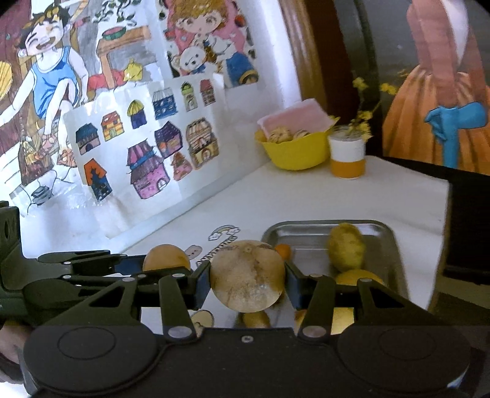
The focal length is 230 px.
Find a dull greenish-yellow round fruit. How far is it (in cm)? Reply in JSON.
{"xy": [346, 246], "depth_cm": 25.6}
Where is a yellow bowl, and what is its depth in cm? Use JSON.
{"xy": [305, 152], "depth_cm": 48.9}
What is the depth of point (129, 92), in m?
0.343
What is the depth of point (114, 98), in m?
0.327
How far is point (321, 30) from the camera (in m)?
0.472
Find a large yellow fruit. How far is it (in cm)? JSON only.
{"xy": [349, 278], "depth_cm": 21.0}
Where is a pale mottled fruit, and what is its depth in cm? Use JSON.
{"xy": [247, 274], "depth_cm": 11.6}
